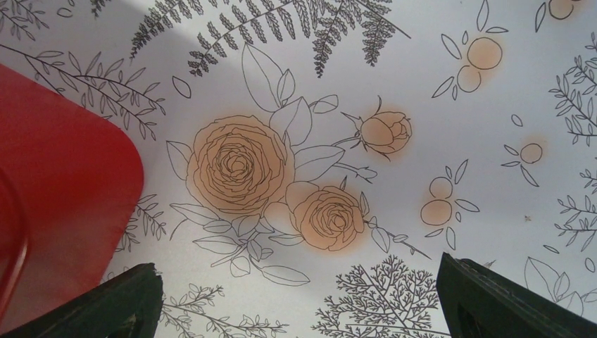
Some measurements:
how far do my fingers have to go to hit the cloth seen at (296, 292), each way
Your fingertips get to the cloth seen at (296, 292) if you move the hand 4 millimeters to the left, 29 millimeters down and 21 millimeters forward.
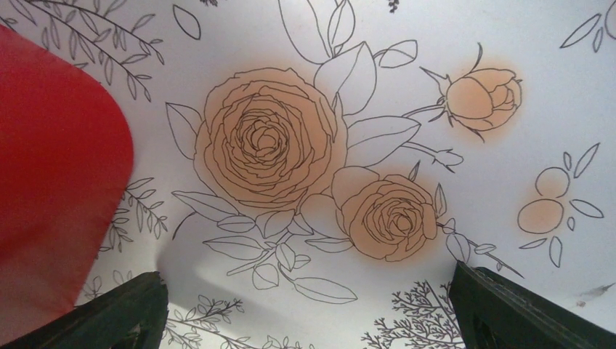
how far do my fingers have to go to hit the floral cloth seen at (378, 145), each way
Your fingertips get to the floral cloth seen at (378, 145) if you move the hand 16 millimeters to the right, 43 millimeters up and 9 millimeters forward.
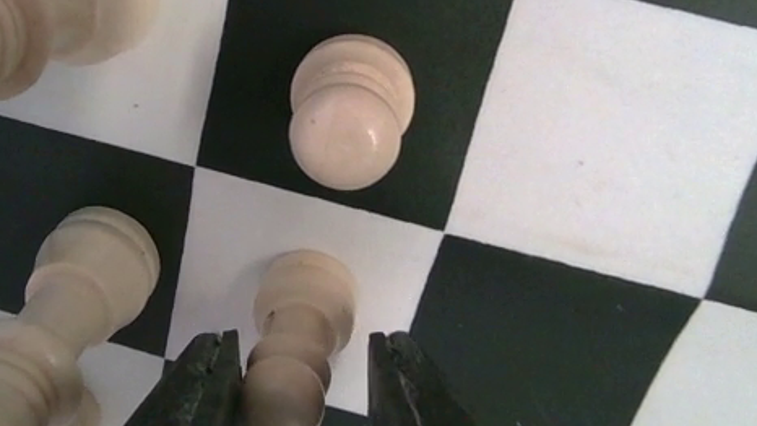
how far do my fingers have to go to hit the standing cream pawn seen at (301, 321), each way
Your fingertips get to the standing cream pawn seen at (301, 321) if you move the hand 0 millimeters to the left, 6 millimeters up and 3 millimeters forward.
